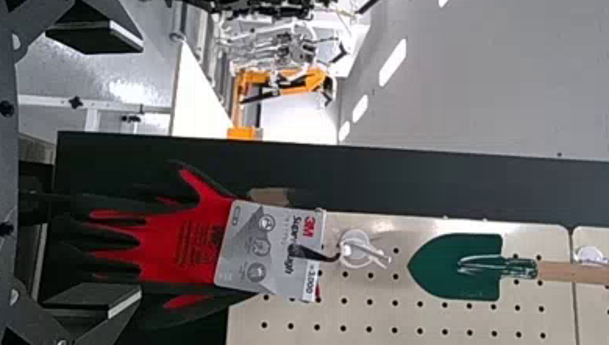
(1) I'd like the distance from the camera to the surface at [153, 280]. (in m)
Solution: 0.277m
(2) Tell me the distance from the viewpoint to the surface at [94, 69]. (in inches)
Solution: 57.9in
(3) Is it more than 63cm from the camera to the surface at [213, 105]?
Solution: Yep
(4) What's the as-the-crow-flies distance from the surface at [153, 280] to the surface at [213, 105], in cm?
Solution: 133.6cm
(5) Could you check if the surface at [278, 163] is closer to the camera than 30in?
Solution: Yep
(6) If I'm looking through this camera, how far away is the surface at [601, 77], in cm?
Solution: 201.6cm
